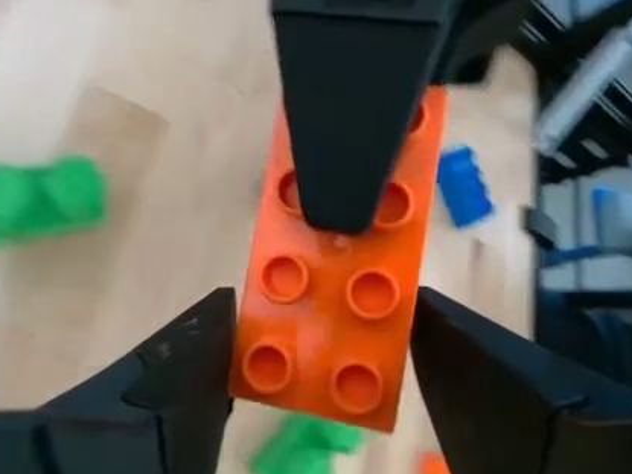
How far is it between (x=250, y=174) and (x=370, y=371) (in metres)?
0.230

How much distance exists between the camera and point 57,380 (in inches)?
8.58

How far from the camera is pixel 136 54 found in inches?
10.74

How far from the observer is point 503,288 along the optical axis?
460mm

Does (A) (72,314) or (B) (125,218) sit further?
(B) (125,218)

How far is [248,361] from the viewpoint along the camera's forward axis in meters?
0.095

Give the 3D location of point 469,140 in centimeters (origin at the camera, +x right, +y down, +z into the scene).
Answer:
(14.3, -9.0, 47.3)

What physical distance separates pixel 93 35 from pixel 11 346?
0.549ft

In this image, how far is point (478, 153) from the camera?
479mm

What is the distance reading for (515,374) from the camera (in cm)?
6.9

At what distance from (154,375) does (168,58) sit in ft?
0.858

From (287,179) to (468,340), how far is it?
46 millimetres

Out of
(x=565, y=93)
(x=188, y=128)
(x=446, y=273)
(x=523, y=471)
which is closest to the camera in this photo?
(x=523, y=471)

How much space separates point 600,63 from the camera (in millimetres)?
544

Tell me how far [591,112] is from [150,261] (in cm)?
61.9

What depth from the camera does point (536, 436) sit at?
6.4 centimetres

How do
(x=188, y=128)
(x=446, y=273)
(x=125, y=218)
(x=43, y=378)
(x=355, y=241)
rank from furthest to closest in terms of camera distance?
(x=446, y=273) → (x=188, y=128) → (x=125, y=218) → (x=43, y=378) → (x=355, y=241)

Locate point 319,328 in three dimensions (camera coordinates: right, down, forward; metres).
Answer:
(0.000, 0.018, 0.096)

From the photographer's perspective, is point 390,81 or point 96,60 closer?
point 390,81

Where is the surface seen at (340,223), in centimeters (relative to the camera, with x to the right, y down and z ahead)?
(0.4, -0.3, 9.0)

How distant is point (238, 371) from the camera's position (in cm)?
9.5

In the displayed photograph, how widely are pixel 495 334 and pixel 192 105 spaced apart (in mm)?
251
